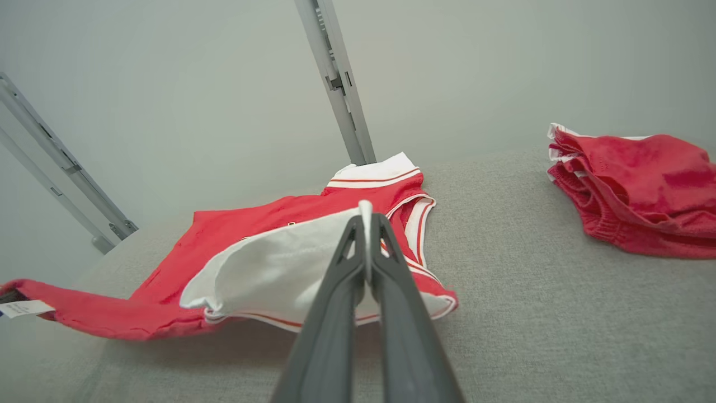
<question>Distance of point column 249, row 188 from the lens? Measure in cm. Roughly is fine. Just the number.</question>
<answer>94</answer>
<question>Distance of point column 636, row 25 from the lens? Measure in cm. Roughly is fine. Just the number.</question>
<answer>52</answer>
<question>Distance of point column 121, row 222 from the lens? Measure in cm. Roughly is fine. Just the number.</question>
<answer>112</answer>
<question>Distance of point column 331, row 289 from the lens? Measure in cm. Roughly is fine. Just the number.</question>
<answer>7</answer>
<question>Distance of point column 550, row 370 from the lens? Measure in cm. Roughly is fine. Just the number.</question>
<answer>18</answer>
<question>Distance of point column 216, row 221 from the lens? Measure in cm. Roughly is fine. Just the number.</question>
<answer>47</answer>
